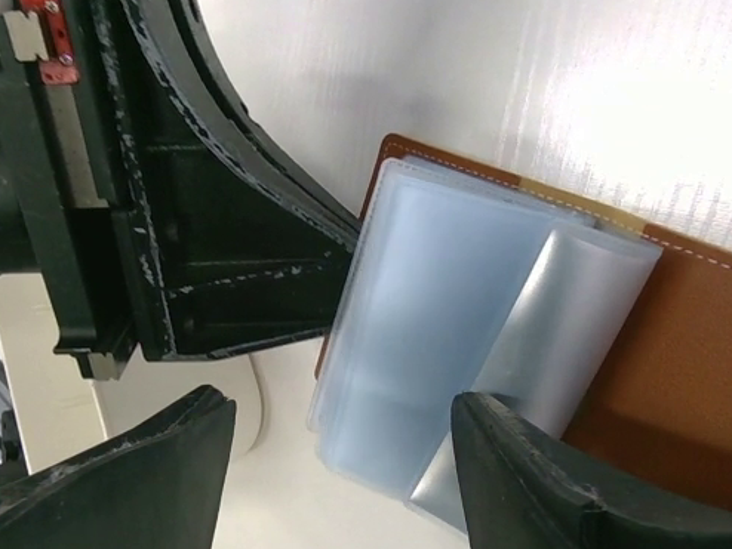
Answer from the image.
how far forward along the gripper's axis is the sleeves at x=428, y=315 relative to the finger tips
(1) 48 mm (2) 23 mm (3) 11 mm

2

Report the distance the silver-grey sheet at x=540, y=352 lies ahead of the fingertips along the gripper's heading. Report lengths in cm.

0.7 cm

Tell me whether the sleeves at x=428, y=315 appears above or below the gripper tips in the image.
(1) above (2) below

1

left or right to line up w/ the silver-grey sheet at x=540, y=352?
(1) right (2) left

1

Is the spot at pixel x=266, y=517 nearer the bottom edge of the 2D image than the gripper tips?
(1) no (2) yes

2

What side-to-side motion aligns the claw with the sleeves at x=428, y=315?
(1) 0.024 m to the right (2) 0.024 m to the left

1

